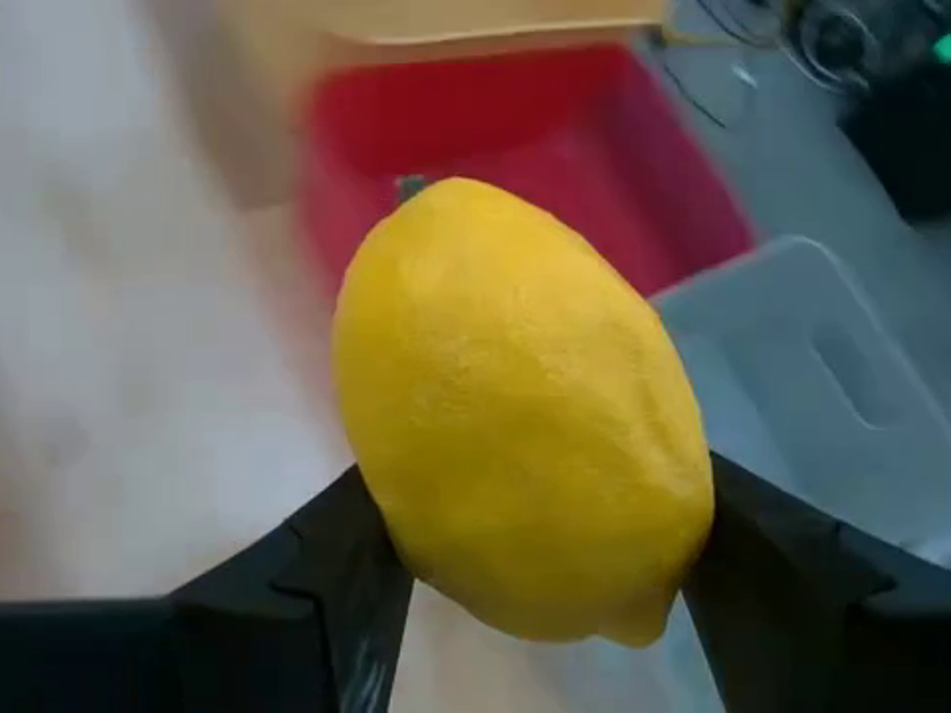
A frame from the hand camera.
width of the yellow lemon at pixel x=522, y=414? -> A grasp on the yellow lemon at pixel x=522, y=414 requires a jaw opening of about 4 centimeters.
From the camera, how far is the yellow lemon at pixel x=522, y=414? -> The yellow lemon at pixel x=522, y=414 sits 8 centimeters from the camera.
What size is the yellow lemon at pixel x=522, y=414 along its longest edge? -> Taking its longest dimension, the yellow lemon at pixel x=522, y=414 measures about 7 centimeters.
